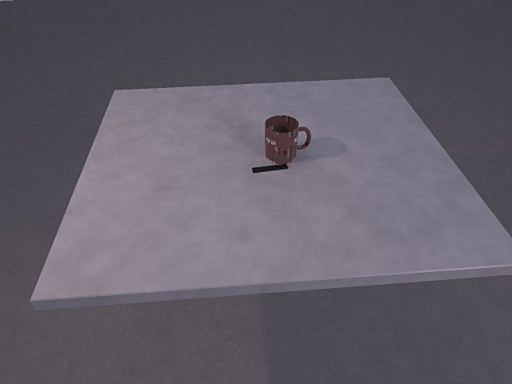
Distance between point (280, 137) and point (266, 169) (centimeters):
8.1cm
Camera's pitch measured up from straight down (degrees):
50°
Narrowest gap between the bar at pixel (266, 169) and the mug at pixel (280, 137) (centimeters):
0.7cm
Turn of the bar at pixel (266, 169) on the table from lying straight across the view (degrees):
11°
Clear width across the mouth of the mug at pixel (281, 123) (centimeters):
7.6cm
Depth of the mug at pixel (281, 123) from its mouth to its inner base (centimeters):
8.2cm
